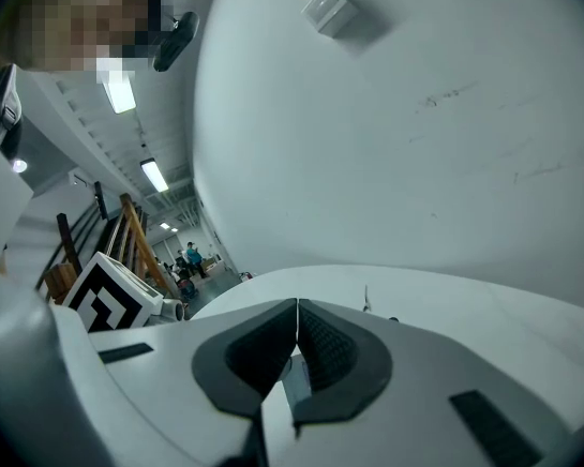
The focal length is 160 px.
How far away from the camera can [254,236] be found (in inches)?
46.00

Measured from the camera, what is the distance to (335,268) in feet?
1.707

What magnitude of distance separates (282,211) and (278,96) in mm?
433

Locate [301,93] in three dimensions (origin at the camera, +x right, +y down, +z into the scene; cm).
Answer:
(2.0, -36.3, 33.7)

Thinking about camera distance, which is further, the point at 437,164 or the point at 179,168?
the point at 179,168

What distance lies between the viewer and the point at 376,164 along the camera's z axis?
29.7 cm

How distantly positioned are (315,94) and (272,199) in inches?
18.06

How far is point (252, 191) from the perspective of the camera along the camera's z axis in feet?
2.765

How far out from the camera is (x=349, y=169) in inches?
13.94

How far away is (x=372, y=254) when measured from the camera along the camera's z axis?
417 mm

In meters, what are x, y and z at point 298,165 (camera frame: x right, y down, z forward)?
(0.019, -0.214, 0.483)

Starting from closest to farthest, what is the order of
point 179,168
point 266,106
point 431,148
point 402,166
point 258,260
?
point 431,148 < point 402,166 < point 266,106 < point 258,260 < point 179,168

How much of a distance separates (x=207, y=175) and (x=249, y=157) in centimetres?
118.3

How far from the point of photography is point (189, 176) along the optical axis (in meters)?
2.833

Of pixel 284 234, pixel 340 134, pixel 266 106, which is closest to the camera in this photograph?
pixel 340 134

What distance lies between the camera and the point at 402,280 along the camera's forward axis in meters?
0.321

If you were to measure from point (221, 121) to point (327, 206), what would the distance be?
812 mm

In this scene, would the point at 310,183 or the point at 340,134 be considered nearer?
the point at 340,134

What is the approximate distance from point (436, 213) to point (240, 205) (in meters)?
1.081

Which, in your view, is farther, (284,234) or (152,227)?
(152,227)

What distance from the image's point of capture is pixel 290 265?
0.888 m

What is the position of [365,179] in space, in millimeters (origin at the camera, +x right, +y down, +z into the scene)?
(168, -122, 333)

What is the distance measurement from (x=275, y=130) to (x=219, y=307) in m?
0.719
